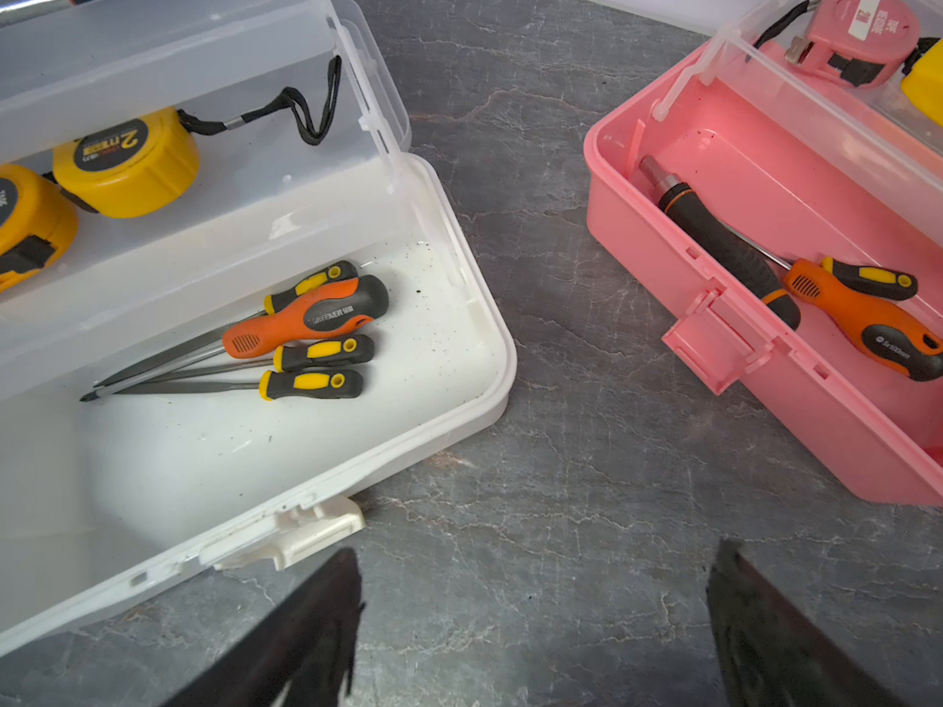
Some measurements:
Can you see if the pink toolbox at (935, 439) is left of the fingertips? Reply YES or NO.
NO.

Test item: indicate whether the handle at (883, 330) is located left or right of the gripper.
Right.

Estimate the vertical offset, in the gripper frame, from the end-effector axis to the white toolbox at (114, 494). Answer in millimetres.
Down by 93 millimetres.

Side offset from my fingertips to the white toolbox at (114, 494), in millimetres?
Left by 252 millimetres.

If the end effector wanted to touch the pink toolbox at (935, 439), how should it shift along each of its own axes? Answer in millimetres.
Right by 245 millimetres / down by 67 millimetres / forward by 134 millimetres.

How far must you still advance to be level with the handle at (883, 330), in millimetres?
165 millimetres.

